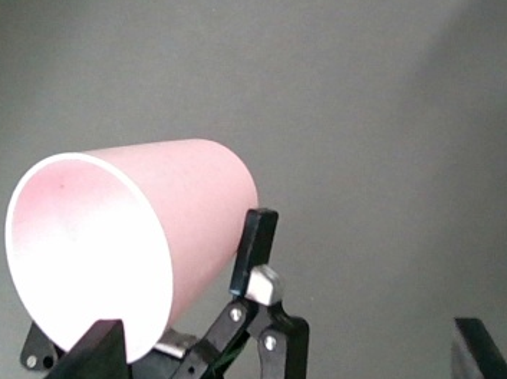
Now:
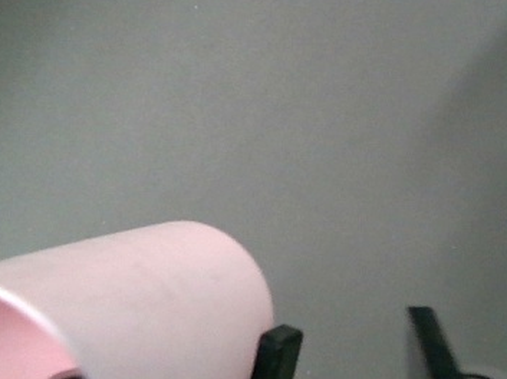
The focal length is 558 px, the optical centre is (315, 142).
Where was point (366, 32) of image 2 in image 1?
[353, 3]
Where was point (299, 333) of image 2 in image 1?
[275, 212]
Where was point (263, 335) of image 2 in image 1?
[249, 210]
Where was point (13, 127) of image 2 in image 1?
[54, 90]
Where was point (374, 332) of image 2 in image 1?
[365, 262]
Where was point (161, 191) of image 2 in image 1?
hidden
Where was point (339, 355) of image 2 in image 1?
[337, 282]
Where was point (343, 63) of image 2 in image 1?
[334, 30]
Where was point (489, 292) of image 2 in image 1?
[463, 226]
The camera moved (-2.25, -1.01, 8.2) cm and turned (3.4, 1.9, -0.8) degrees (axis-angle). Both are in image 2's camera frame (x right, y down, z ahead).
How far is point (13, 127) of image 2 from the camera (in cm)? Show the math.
Match in image 1: (54, 90)
Lens distortion: small
Corrected for the turn = (54, 90) rotated by (-3.4, -1.9, 0.8) degrees = (33, 119)
Parallax in x = 33 − 13 = 20 px
Pixels from centre = 33 − 315 = -282 px
Depth = (focal length × move right − pixels from centre × move ahead) / parallax = (558 × (-2.25) − (-282) × 8.2) / 20 = (-1255.5 − (-2312.4)) / 20 = 1056.9 / 20 = 52.8 cm
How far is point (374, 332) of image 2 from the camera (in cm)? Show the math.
Match in image 1: (365, 262)
Lens distortion: small
Corrected for the turn = (365, 262) rotated by (-3.4, -1.9, 0.8) degrees = (345, 297)
Parallax in y = 297 − 332 = -35 px
Pixels from centre = 297 − 142 = 155 px
Depth = (focal length × move down − pixels from centre × move ahead) / parallax = (558 × (-1.01) − 155 × 8.2) / (-35) = (-563.58 − 1271) / (-35) = -1834.58 / (-35) = 52.4 cm
